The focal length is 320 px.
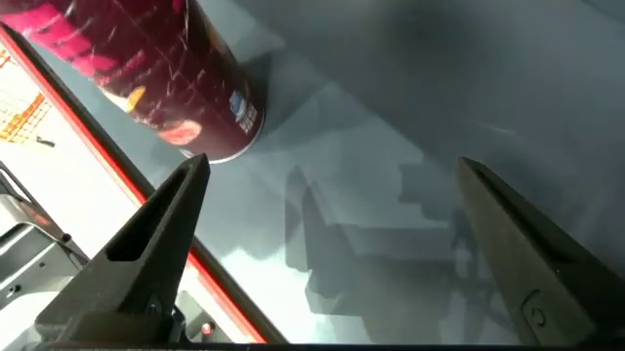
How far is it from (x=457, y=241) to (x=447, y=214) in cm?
1.8

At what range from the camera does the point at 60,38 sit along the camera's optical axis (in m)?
0.10

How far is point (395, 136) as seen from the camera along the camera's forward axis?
0.23m

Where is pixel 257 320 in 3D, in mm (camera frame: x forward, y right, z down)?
(203, -33, 94)

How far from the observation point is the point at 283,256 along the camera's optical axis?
0.21m

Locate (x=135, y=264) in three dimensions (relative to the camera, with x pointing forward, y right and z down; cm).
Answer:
(7.3, -4.0, 2.1)

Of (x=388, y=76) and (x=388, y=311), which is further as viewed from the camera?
(x=388, y=76)

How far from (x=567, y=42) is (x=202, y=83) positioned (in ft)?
0.82

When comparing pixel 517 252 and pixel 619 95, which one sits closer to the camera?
pixel 517 252

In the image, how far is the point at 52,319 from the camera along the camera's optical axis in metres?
0.06

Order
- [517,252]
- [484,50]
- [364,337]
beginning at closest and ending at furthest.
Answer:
[517,252] → [364,337] → [484,50]

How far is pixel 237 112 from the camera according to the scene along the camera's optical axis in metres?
0.19

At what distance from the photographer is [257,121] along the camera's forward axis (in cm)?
21.9

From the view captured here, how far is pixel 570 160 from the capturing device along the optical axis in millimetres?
205

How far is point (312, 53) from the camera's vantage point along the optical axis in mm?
248

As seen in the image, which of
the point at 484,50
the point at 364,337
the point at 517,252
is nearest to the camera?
the point at 517,252

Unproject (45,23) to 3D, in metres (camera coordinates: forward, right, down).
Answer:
(0.091, -0.076, -0.043)

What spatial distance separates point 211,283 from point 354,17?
22.3 centimetres

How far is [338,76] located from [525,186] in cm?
14.9

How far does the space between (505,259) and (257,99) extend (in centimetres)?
17.3

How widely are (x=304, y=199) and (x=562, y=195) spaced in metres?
0.17

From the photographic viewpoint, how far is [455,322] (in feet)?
0.61

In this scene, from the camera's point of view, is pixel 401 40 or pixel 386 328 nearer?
pixel 386 328
